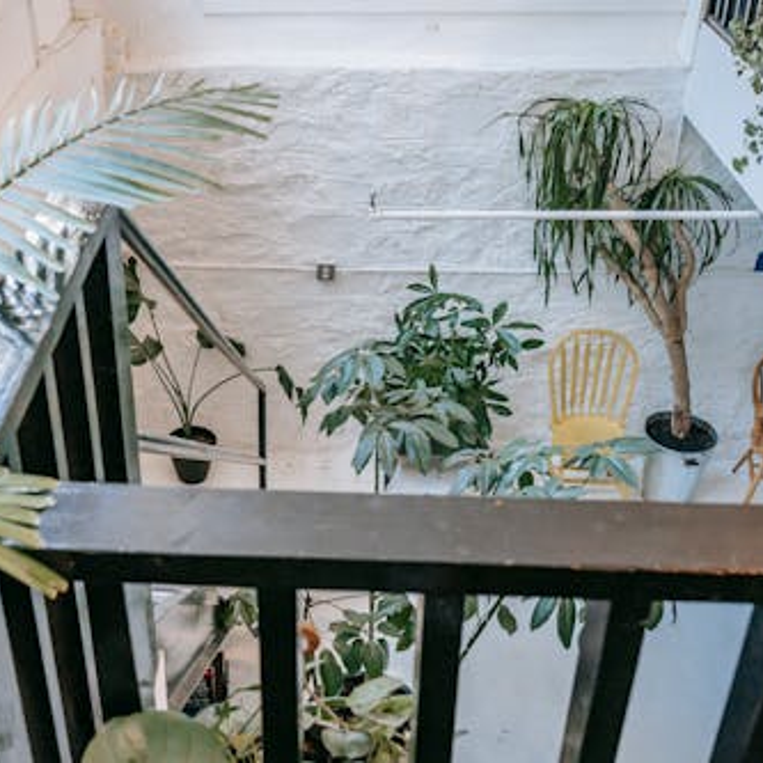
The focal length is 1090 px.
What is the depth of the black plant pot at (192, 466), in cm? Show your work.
Edge pixels: (193, 425), (193, 484)
True size: about 29.7 cm
Apparent size = 484 - 425 = 59 px
Distance = focal length * true size / apparent size = 1090 * 29.7 / 59 = 548.7 cm
